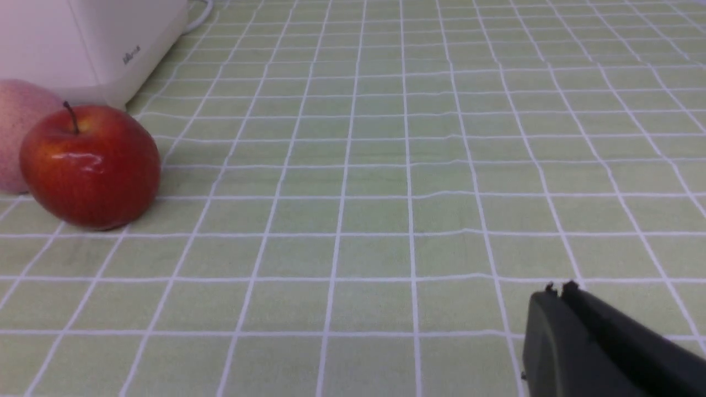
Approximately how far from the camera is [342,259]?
1.025 feet

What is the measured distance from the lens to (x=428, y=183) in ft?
1.207

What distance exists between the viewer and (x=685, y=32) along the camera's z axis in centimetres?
54.3

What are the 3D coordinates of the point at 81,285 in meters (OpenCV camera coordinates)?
(-0.172, 0.047, 0.307)

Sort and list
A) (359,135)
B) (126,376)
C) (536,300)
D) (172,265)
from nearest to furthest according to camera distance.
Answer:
1. (536,300)
2. (126,376)
3. (172,265)
4. (359,135)

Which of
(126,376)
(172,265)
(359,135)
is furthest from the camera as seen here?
(359,135)

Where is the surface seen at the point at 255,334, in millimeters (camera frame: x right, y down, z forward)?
(-59, 69, 273)

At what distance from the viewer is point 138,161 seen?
1.046 ft

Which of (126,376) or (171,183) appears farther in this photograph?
(171,183)

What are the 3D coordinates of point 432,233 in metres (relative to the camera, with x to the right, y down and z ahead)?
(0.045, 0.017, 0.327)

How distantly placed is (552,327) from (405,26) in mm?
564

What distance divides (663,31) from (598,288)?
40.4 centimetres

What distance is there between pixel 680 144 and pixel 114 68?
463mm

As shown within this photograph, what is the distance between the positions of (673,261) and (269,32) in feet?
1.616

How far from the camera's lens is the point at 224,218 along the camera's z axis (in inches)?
13.68

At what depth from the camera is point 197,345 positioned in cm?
26.9

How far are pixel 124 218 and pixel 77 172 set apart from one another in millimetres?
47

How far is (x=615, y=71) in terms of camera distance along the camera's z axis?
0.490 meters

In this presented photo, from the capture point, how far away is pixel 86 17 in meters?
0.387

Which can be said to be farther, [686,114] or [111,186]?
[686,114]

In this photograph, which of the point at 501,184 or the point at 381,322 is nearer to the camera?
the point at 381,322

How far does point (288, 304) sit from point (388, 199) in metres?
0.110

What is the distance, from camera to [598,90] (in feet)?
1.519
